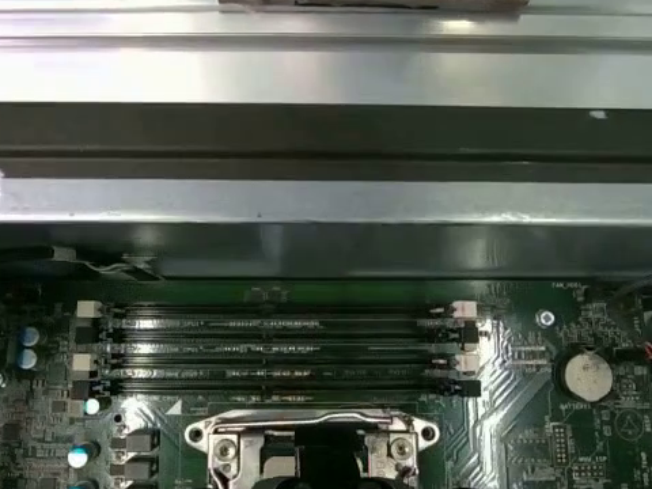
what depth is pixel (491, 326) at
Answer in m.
0.23 metres

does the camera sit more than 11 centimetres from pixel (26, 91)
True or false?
true

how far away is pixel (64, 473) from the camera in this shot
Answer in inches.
8 inches

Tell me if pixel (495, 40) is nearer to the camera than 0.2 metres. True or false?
false

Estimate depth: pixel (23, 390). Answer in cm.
21 centimetres

